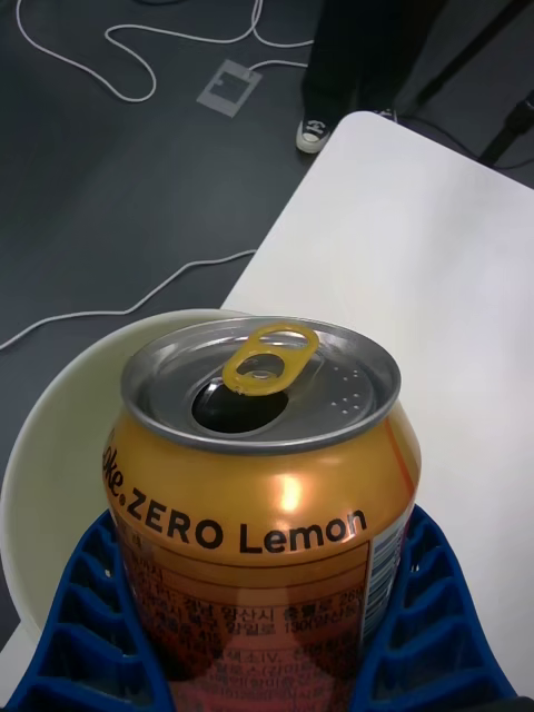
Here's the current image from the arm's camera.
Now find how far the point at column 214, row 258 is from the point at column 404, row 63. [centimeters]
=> Roughly 77.7 centimeters.
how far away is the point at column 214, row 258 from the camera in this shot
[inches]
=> Roughly 53.6 inches.
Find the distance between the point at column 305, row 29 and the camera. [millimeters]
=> Roughly 1651 millimeters.
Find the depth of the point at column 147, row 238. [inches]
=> Roughly 53.9 inches.
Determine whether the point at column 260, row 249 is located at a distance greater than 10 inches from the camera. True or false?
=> True.
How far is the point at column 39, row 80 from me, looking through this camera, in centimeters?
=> Roughly 153.9 centimeters.
